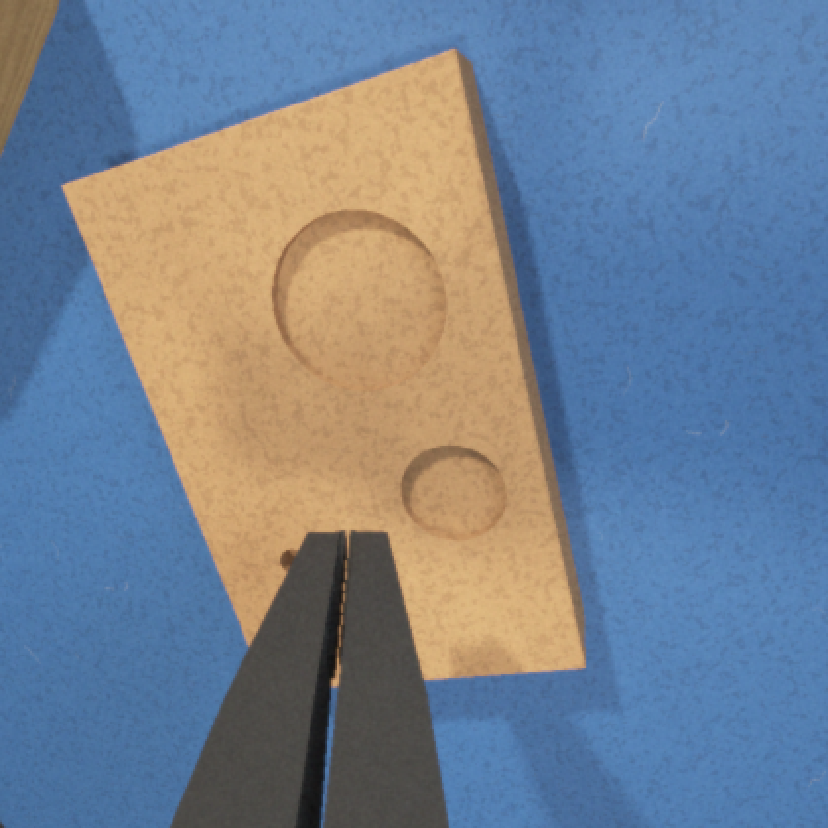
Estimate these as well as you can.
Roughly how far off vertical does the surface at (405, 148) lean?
90°
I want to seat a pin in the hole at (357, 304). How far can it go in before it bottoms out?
0.4 centimeters
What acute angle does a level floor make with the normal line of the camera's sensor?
68°
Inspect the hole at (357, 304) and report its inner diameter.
4.3 centimeters
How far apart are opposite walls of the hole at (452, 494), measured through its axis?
2.7 centimeters
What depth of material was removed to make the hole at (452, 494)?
0.4 centimeters
